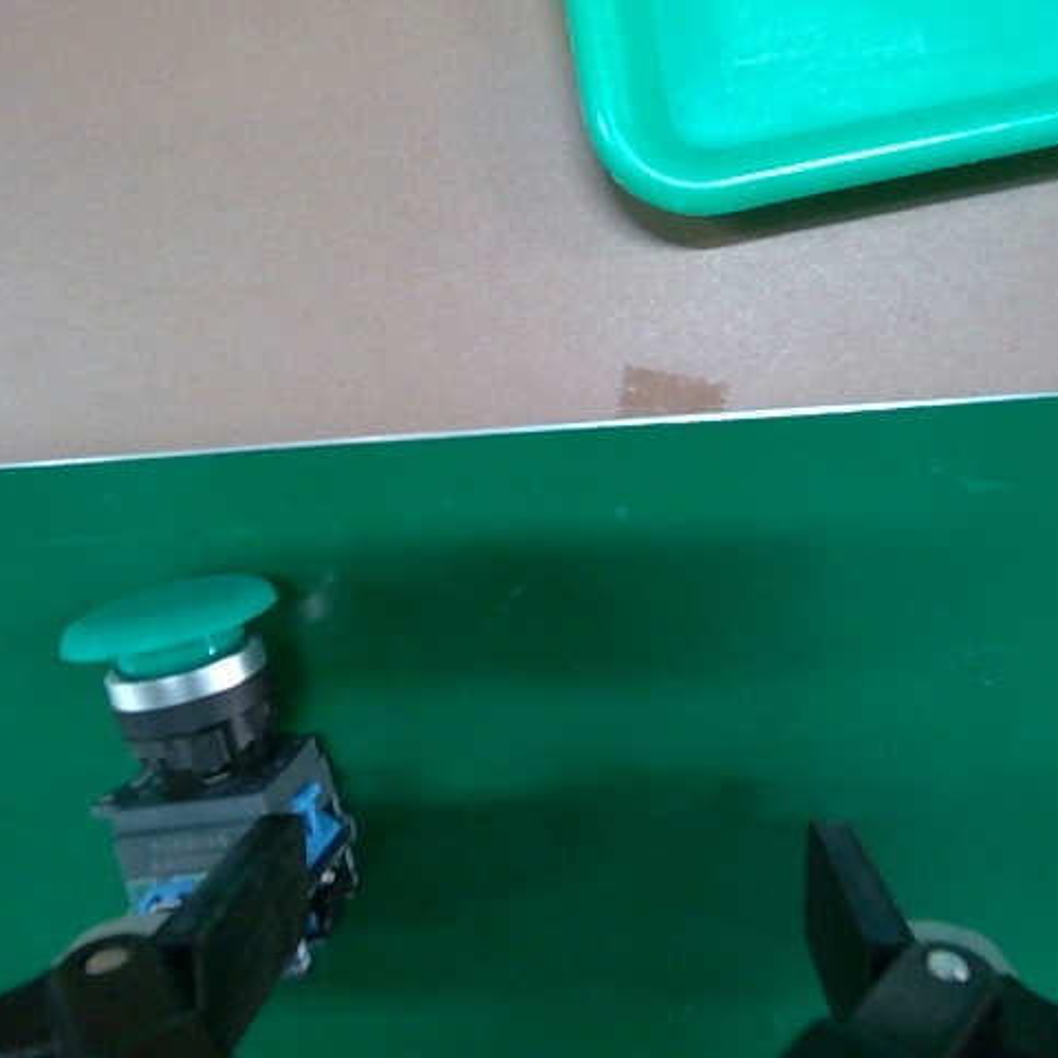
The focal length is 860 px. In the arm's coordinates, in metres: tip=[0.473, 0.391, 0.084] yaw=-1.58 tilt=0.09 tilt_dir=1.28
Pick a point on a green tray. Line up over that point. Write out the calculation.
Green tray: at (726, 104)
Spot straight below the gripper: (576, 805)
Error right in the picture ≈ 0.033 m
Error up in the picture ≈ 0.168 m
Picture right, in the arm's axes = (cos(yaw), sin(yaw)) = (cos(-1.58), sin(-1.58)) = (-0.009, -1.000)
Picture up, in the arm's axes = (-sin(yaw), cos(yaw)) = (1.000, -0.009)
Move = error right * picture right + error up * picture up = 0.033 * (-0.009, -1.000) + 0.168 * (1.000, -0.009) = (0.168, -0.035) m
New position = tip + move = (0.473, 0.391) + (0.168, -0.035) = (0.641, 0.356) m
Distance to move = sqrt(0.168^2 + (-0.035)^2) = 0.172 m
Lined up to begin with (within 0.02 m)? 0.172 >= 0.02, so no
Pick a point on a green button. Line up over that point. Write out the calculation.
Green button: at (170, 629)
Spot straight below the gripper: (576, 805)
Error right in the picture ≈ -0.076 m
Error up in the picture ≈ 0.041 m
Picture right, in the arm's axes = (cos(yaw), sin(yaw)) = (cos(-1.58), sin(-1.58)) = (-0.009, -1.000)
Picture up, in the arm's axes = (-sin(yaw), cos(yaw)) = (1.000, -0.009)
Move = error right * picture right + error up * picture up = -0.076 * (-0.009, -1.000) + 0.041 * (1.000, -0.009) = (0.042, 0.076) m
New position = tip + move = (0.473, 0.391) + (0.042, 0.076) = (0.515, 0.467) m
Distance to move = sqrt(0.042^2 + 0.076^2) = 0.087 m
Lined up to begin with (within 0.02 m)? 0.087 >= 0.02, so no
